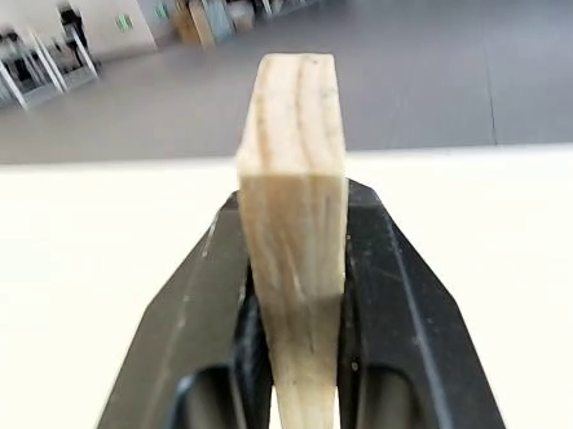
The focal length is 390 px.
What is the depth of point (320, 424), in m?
0.08
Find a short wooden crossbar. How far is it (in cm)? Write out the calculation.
Pixel: (294, 135)
Edge pixels: (248, 255), (344, 255)
Size in pixels = 344 − 248 = 96 px
Real size ≈ 1.5 cm
Distance from the camera = focal length × real size / size in pixels = 390 × 1.5 / 96 = 6.1 cm
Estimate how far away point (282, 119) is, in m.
0.06
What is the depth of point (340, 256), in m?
0.06
